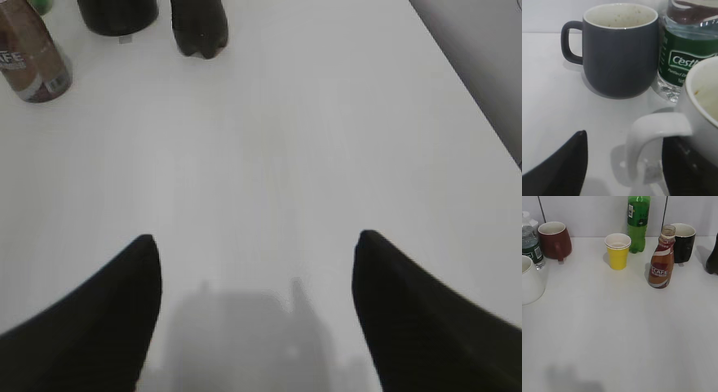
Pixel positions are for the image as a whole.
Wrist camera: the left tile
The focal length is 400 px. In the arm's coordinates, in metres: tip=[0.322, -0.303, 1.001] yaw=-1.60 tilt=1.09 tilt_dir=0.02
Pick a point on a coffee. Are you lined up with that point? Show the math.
Coffee: pixel (32, 53)
Where the gripper would land if it went straight down: (278, 381)
Offset right in the picture ≈ -0.195 m
Offset up in the picture ≈ 0.245 m
Picture right, in the arm's axes = (cos(yaw), sin(yaw)) = (cos(-1.60), sin(-1.60)) = (-0.029, -1.000)
Picture up, in the arm's axes = (-sin(yaw), cos(yaw)) = (1.000, -0.029)
Move = offset right · picture right + offset up · picture up = -0.195 · (-0.029, -1.000) + 0.245 · (1.000, -0.029) = (0.251, 0.188) m
Goal = tip + move = (0.322, -0.303) + (0.251, 0.188) = (0.573, -0.115) m
Length of the move = √(0.251² + 0.188²) = 0.314 m
Lined up (within 0.02 m)? 0.314 ≥ 0.02, so no
